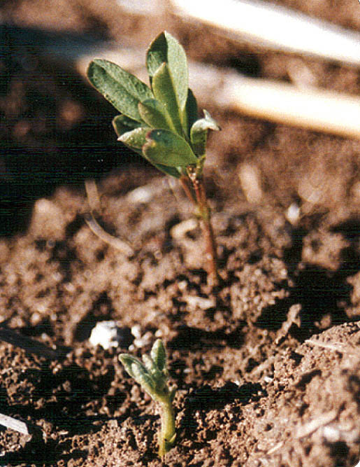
how far away is the small pebble at <110, 335> from the camera in this shot
Options: 1.7 inches | 3.2 inches | 6.0 inches | 11.1 inches
=> 6.0 inches
depth from camera for the green leaf at <173, 61>
Options: 5.2 inches | 2.6 inches | 0.6 inches | 1.3 inches
=> 5.2 inches
What distance is the small emerging seedling at <163, 122> from the camera at?
Options: 5.2 inches | 3.1 inches
=> 5.2 inches
From where the camera sits, does pixel <149, 306> lie nearer than pixel <309, 204>?
Options: No | Yes
=> Yes
How far is pixel <79, 240> from me, looking through this camera?
Options: 1.6 inches | 7.2 inches | 0.8 inches | 3.4 inches
=> 7.2 inches
Report the depth value at pixel <67, 304>.
Options: 6.4 inches | 12.0 inches
=> 6.4 inches
